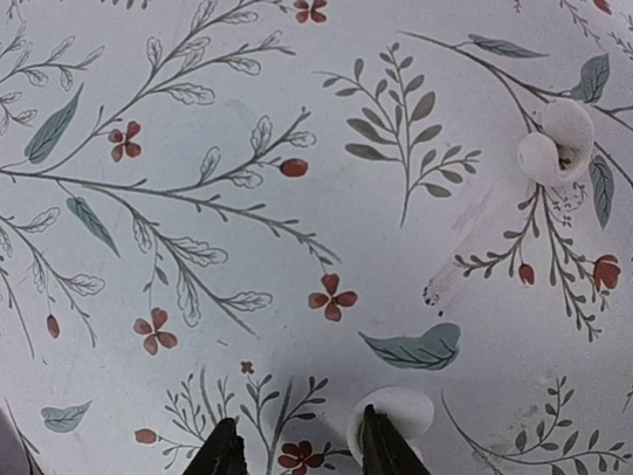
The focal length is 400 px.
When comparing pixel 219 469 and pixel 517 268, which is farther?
pixel 517 268

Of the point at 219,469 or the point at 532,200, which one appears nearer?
the point at 219,469

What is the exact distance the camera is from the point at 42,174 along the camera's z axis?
0.396 feet

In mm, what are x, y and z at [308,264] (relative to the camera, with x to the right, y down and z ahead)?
(-2, 8, 111)

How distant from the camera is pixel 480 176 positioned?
11.0cm

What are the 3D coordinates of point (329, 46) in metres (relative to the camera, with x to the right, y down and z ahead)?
(0.005, -0.060, 0.117)

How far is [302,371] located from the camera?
4.27 inches

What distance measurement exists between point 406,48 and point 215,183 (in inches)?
2.88

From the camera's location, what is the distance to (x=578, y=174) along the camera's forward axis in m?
0.102

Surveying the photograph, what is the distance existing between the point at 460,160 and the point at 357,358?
64 mm

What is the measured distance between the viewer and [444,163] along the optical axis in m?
0.111

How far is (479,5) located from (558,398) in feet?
0.431

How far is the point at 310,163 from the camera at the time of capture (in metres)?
0.114

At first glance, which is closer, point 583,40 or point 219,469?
point 219,469

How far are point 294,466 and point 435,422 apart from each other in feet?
0.143

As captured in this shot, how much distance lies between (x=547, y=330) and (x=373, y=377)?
54 millimetres

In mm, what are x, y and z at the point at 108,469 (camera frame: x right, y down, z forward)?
(-71, 81, 109)

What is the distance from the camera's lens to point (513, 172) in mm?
109

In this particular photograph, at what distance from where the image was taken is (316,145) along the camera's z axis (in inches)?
4.49

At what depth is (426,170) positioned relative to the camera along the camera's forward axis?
0.111m

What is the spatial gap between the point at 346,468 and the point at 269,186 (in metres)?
0.087
